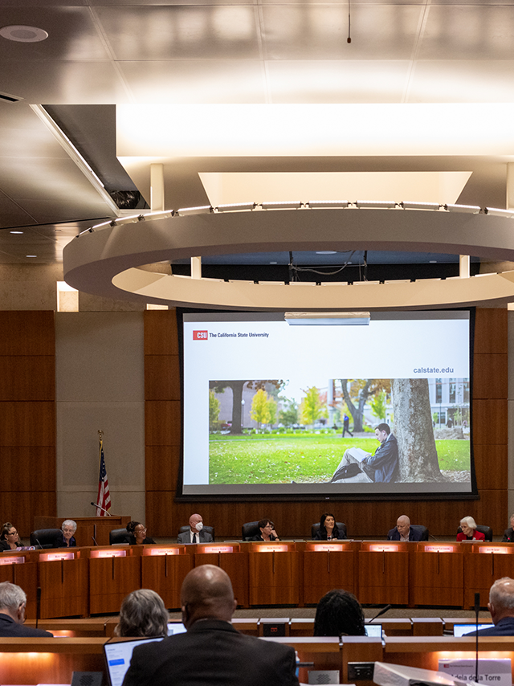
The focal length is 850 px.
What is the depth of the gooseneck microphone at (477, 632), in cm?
366.0
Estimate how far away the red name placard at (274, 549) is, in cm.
989.1
